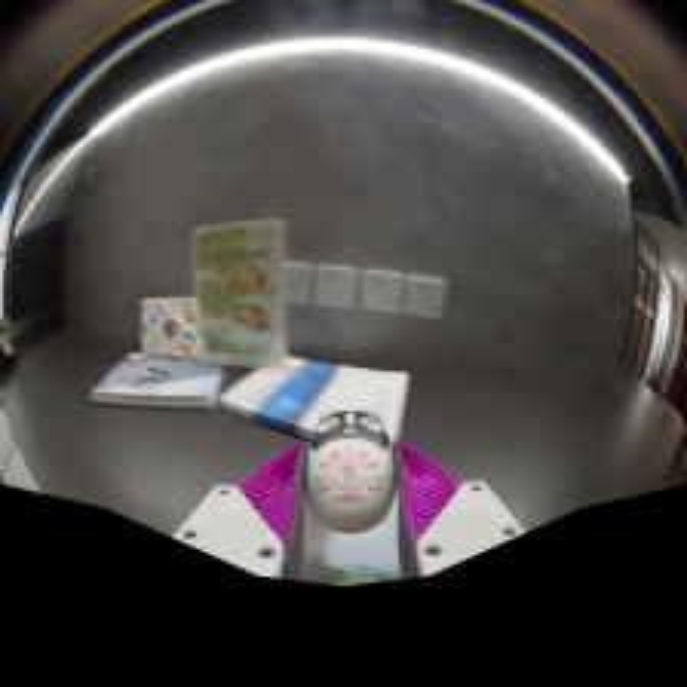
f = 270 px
What distance separates the surface at x=559, y=305 from the camera in metres? No need to be exact. Answer in JSON. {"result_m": 0.58}
Along the viewing direction, how far away is the surface at x=259, y=375 in metres? No need to be exact. Answer in JSON. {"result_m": 0.52}
Find the depth of the surface at x=547, y=440. Report lengths in metres. No need to be exact. Answer in JSON. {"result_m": 0.39}
